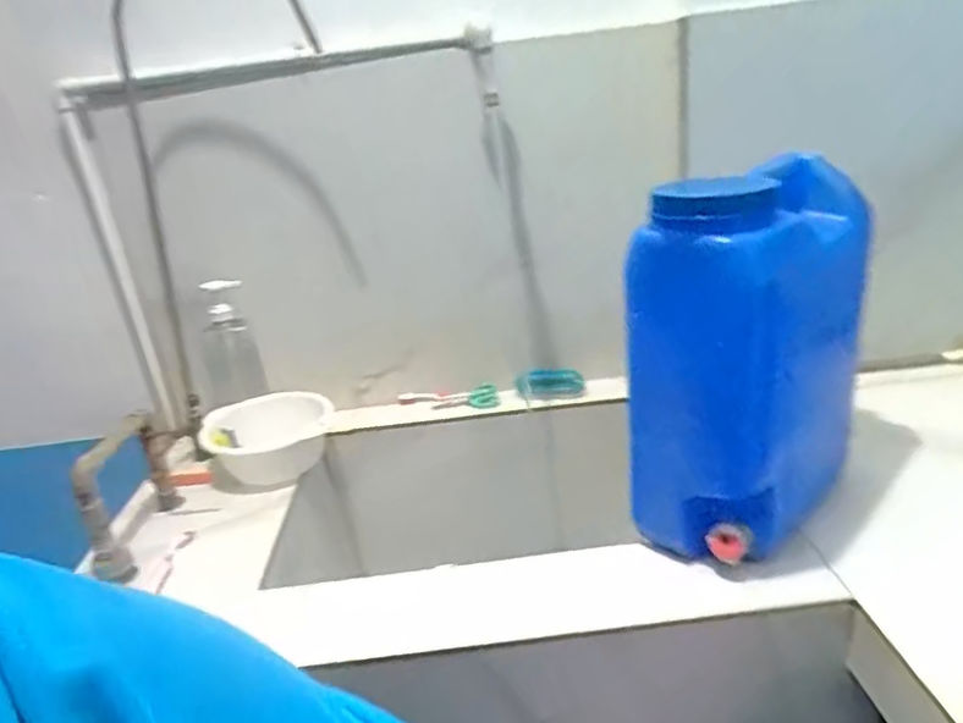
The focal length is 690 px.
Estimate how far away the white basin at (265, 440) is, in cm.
111.0
